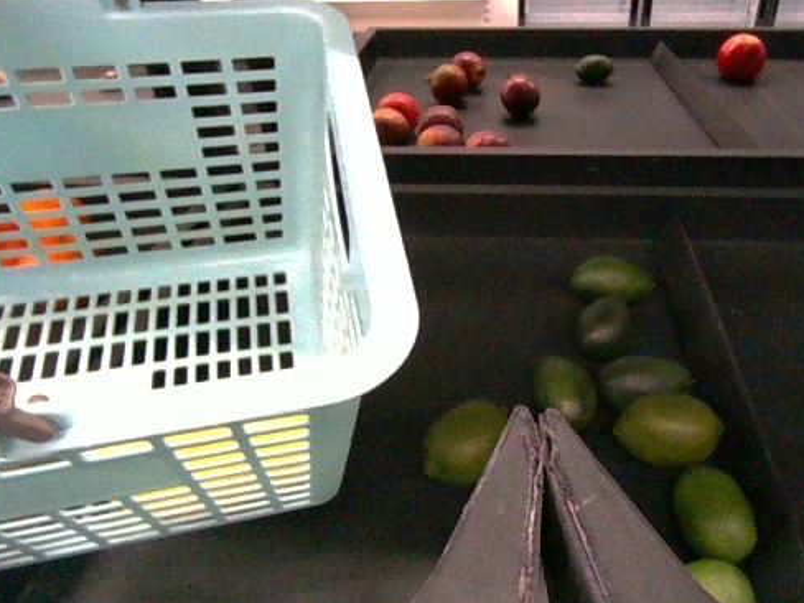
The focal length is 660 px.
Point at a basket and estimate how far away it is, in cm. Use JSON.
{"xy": [182, 277], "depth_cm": 48.1}
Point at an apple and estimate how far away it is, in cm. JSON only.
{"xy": [742, 53], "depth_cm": 135.5}
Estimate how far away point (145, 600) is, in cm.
48.2
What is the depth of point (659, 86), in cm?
137.3
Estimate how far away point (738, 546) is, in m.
0.488
